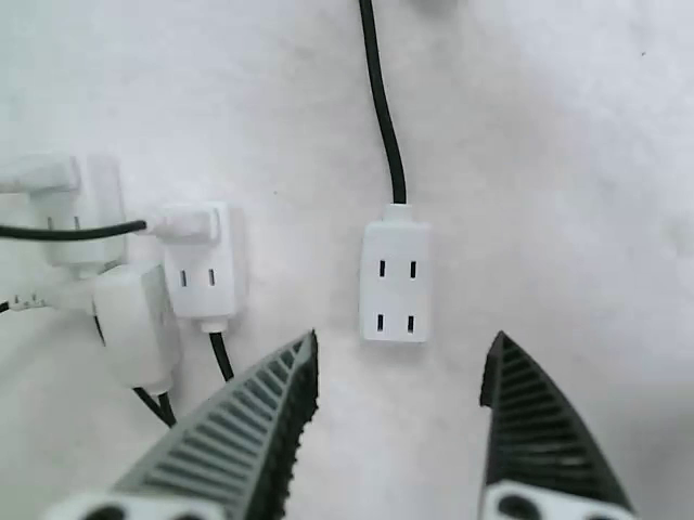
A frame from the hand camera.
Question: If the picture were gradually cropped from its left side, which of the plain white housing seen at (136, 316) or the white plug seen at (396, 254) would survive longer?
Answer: the white plug

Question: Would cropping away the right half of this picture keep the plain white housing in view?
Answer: yes

